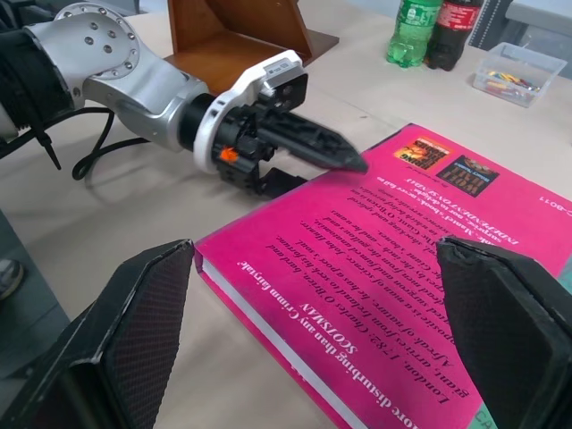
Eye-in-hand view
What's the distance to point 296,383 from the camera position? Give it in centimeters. About 21.3 centimeters
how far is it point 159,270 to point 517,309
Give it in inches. About 2.8 inches
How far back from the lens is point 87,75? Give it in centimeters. About 23.3 centimeters
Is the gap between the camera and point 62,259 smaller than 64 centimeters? Yes
